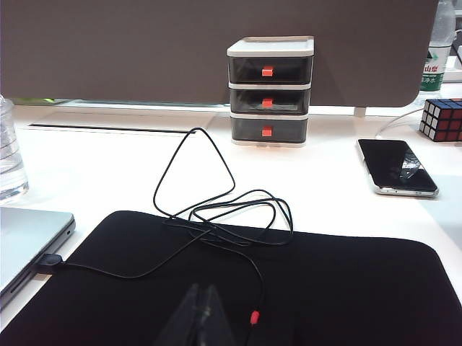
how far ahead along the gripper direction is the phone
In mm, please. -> About 334 millimeters along the axis.
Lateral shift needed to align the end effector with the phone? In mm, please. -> Best guess: 225 millimeters to the right.
